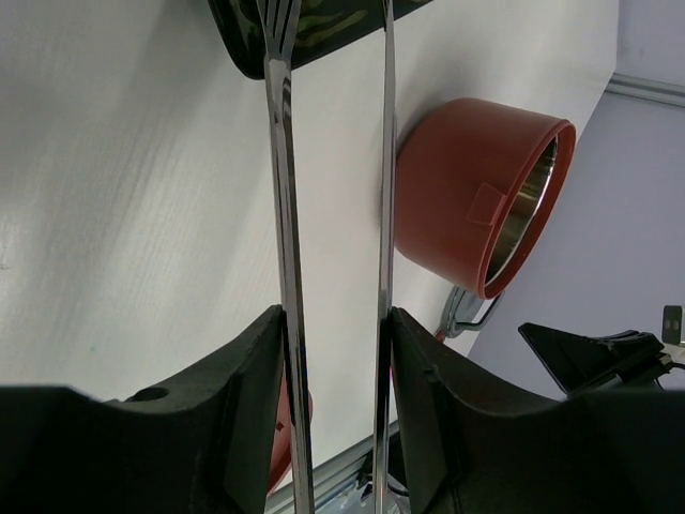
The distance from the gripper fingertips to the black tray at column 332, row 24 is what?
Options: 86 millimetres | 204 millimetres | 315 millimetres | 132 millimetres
132 millimetres
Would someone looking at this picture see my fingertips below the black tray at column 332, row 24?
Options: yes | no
yes
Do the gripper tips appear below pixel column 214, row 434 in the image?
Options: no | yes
no
